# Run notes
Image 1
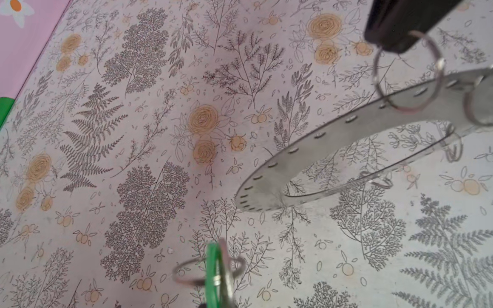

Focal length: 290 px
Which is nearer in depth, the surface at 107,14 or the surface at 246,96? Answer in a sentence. Comparing how far the surface at 107,14 and the surface at 246,96 are from the camera, the nearer is the surface at 246,96.
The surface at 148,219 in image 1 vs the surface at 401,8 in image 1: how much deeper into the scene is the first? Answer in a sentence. Measured from the camera, the surface at 148,219 in image 1 sits behind the surface at 401,8 in image 1 by 21.9cm.
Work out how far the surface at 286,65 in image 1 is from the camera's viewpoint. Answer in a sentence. The depth of the surface at 286,65 in image 1 is 34.9cm.
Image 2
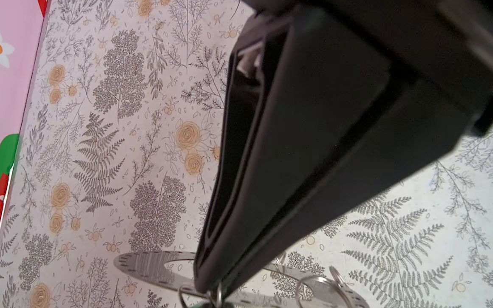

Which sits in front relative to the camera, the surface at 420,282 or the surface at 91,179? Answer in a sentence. Depth-wise, of the surface at 420,282 and the surface at 91,179, the nearer is the surface at 420,282.
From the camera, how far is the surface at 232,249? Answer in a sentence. The surface at 232,249 lies at roughly 8.0cm from the camera.
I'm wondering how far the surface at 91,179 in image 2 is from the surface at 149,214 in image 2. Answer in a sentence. Measured point to point, the surface at 149,214 in image 2 and the surface at 91,179 in image 2 are 12.3cm apart.
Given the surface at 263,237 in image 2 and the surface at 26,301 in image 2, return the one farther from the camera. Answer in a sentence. Comparing the surface at 26,301 in image 2 and the surface at 263,237 in image 2, the more distant object is the surface at 26,301 in image 2.
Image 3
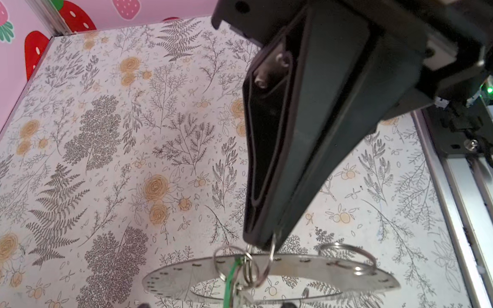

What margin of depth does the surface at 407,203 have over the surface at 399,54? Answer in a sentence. Depth-wise, the surface at 407,203 exceeds the surface at 399,54 by 26.8cm.
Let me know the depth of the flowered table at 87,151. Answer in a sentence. The distance from the camera to the flowered table at 87,151 comes out to 46.1cm.
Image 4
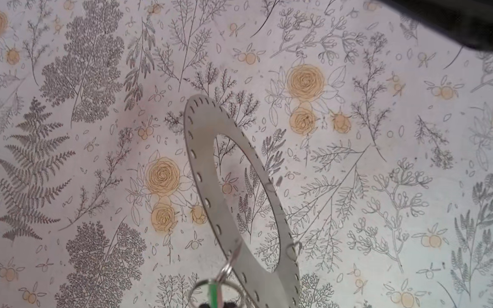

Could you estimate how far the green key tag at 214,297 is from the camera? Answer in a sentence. From where the picture was taken, the green key tag at 214,297 is about 8.7cm away.
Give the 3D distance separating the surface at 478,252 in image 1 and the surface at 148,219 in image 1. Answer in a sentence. A string stretched from the surface at 478,252 in image 1 to the surface at 148,219 in image 1 would measure 29.3cm.
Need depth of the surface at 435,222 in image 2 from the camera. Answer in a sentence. The estimated depth of the surface at 435,222 in image 2 from the camera is 32.0cm.
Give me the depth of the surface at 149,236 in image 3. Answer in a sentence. Measured from the camera, the surface at 149,236 in image 3 is 37.8cm away.
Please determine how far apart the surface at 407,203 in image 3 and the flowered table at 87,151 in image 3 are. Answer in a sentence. From the surface at 407,203 in image 3 to the flowered table at 87,151 in image 3 it is 47.8cm.
